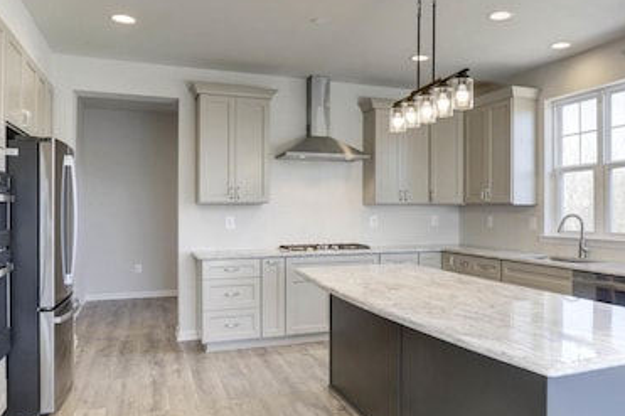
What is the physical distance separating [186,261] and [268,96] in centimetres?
175

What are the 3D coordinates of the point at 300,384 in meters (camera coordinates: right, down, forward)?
(-0.07, 1.29, 3.88)

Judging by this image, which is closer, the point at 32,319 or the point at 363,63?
the point at 32,319

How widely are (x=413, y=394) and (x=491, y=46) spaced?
120 inches

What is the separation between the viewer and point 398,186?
5.58 metres

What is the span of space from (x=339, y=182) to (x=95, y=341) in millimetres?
2856

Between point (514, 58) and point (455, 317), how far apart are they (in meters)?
3.42

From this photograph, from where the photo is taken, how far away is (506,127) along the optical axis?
4.93 metres

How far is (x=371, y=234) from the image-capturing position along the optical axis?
19.3 feet

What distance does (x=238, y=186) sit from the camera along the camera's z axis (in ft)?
16.9

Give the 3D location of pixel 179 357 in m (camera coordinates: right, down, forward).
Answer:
(-1.11, 1.29, 4.74)

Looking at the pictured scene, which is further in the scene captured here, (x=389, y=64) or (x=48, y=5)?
(x=389, y=64)

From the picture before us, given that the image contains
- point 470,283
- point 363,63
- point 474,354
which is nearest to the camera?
point 474,354

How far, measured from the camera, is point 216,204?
533cm

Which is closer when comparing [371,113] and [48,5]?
[48,5]

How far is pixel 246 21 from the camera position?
3964 mm

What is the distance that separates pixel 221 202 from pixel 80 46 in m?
1.71

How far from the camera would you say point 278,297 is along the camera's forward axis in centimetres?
499

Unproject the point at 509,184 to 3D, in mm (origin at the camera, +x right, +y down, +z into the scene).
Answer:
(1881, -225, 4878)

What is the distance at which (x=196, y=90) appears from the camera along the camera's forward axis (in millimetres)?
5080

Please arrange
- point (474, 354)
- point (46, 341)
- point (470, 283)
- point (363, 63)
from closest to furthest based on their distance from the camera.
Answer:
point (474, 354) < point (470, 283) < point (46, 341) < point (363, 63)

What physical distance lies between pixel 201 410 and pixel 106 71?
10.5 ft

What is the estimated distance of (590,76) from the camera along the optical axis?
4.28m
